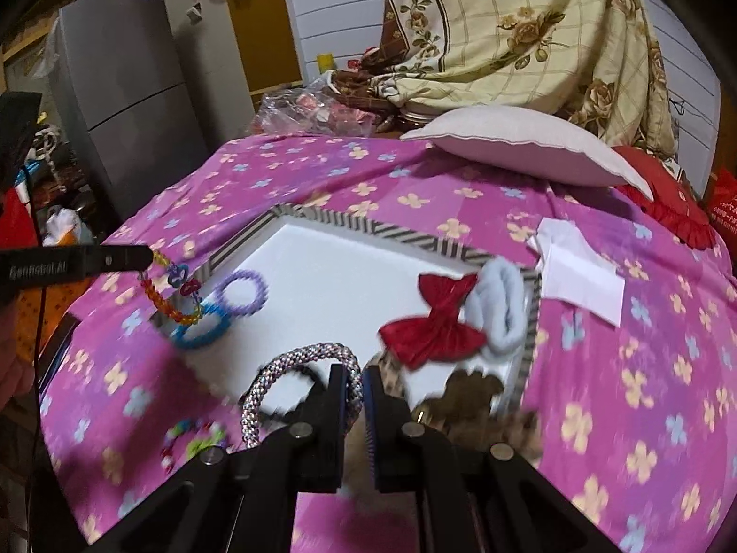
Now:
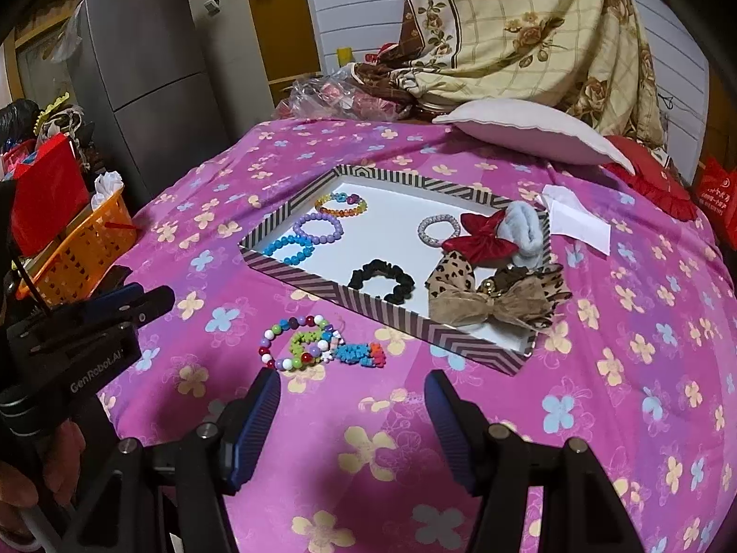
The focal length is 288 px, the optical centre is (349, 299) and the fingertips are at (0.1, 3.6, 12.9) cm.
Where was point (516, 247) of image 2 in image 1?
[485, 340]
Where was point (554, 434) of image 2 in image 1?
out of view
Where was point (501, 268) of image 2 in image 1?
[458, 369]
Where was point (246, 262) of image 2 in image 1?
[165, 333]
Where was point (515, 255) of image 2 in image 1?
[483, 347]
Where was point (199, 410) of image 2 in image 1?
[117, 497]
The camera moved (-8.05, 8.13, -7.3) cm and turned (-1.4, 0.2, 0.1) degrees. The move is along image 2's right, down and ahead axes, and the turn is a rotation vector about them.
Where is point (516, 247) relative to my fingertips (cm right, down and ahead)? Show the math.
Match in image 1: (485, 340)
Lens distortion: too large to triangulate
Estimated depth ~ 26.9 cm
Right of the camera ~ 18.0 cm
Down from the camera ~ -5.6 cm
Offset = (right, down, depth) - fingertips = (18.0, -5.6, 26.9) - (0.1, 3.6, 12.9) = (17.9, -9.2, 14.0) cm
Between the fingers? no
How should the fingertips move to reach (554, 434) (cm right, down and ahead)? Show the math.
Match in image 1: out of view, so can't triangulate
Estimated depth ~ 17.2 cm
Right of the camera ~ 16.7 cm
Down from the camera ~ 11.1 cm
Offset = (right, down, depth) - fingertips = (16.7, 11.1, 17.2) - (0.1, 3.6, 12.9) = (16.6, 7.5, 4.3) cm
Between the fingers? no
